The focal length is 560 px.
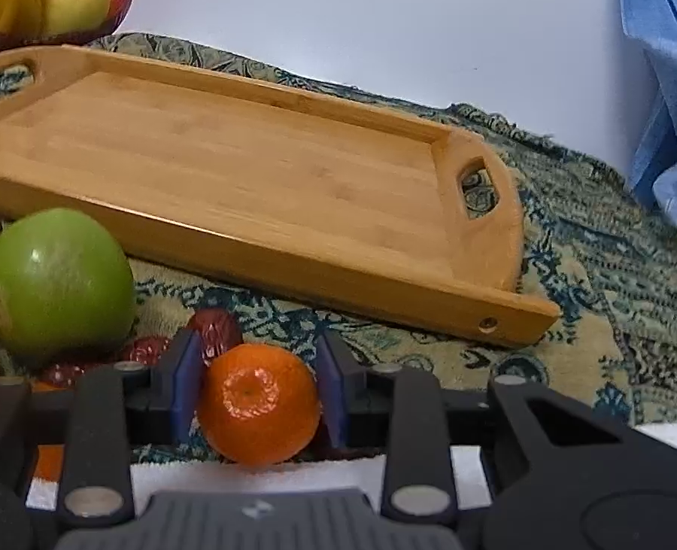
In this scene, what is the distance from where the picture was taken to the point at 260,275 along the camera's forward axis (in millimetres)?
240

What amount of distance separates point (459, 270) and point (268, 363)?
0.164m

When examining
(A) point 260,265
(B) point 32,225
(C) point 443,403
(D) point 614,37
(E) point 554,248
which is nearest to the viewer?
(C) point 443,403

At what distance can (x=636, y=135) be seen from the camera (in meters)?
0.770

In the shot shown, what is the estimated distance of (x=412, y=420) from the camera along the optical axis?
8.4 centimetres

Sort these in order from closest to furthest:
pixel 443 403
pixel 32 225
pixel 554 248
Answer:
1. pixel 443 403
2. pixel 32 225
3. pixel 554 248

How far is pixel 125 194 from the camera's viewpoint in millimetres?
274

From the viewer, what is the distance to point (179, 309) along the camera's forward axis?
22.6cm

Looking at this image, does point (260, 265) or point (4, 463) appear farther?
point (260, 265)

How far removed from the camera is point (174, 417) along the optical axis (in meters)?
0.098

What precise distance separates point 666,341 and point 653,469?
28.2 cm

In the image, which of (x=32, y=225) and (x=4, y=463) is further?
(x=32, y=225)

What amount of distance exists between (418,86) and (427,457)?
2.486 feet

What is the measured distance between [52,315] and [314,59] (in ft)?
2.218

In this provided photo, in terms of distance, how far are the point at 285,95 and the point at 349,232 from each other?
197 millimetres

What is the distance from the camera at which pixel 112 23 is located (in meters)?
0.552

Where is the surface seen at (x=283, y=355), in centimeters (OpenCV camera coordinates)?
(-1.4, 2.1, 14.4)

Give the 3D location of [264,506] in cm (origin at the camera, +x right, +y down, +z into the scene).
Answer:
(-0.8, 2.7, 6.0)

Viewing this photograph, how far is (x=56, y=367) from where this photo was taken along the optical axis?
17.2 centimetres

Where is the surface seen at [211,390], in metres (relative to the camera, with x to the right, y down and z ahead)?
(-0.031, 0.030, 0.137)

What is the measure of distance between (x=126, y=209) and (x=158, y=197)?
5.3 centimetres

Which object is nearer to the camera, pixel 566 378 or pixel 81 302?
pixel 81 302

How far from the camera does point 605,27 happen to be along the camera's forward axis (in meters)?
0.697
